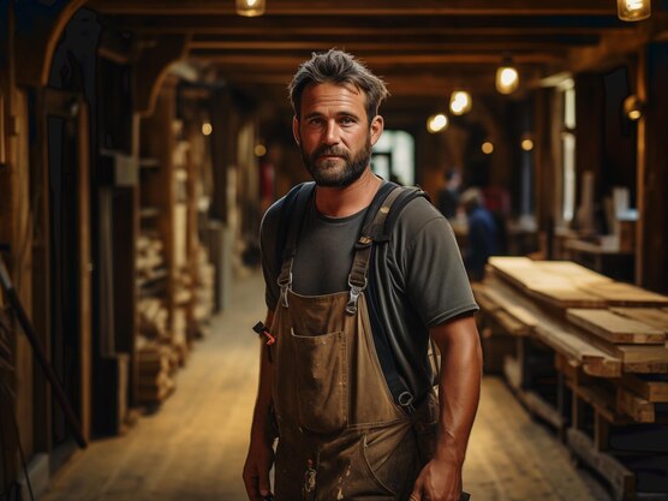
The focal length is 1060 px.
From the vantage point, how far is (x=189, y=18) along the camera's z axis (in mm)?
8087

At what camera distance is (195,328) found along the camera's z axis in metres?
11.9

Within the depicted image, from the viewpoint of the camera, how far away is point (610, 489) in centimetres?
597

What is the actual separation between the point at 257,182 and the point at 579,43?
13.9 meters

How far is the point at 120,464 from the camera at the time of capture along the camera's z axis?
678 cm

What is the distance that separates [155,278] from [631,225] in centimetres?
433

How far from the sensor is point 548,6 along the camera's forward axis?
6.99 meters

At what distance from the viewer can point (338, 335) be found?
2.83 meters

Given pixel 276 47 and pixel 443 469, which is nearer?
pixel 443 469

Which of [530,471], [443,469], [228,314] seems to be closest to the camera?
[443,469]

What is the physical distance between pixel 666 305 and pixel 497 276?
3223 millimetres

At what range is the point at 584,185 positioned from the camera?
1162cm

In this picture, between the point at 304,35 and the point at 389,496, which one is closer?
the point at 389,496

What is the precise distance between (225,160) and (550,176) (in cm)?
476

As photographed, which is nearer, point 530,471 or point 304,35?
point 530,471

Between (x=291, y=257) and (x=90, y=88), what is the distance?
193 inches

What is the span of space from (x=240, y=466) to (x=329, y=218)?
3980 millimetres

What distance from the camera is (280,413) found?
2995 millimetres

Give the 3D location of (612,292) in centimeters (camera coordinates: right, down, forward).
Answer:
(170, 26, 644)

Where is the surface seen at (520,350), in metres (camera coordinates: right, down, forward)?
(1.52, 0.81, 8.62)

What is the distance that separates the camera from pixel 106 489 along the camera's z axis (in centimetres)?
620

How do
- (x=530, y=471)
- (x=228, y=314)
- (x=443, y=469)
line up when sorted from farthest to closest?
(x=228, y=314)
(x=530, y=471)
(x=443, y=469)

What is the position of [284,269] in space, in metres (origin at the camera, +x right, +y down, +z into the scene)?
(-0.14, 0.05, 2.97)
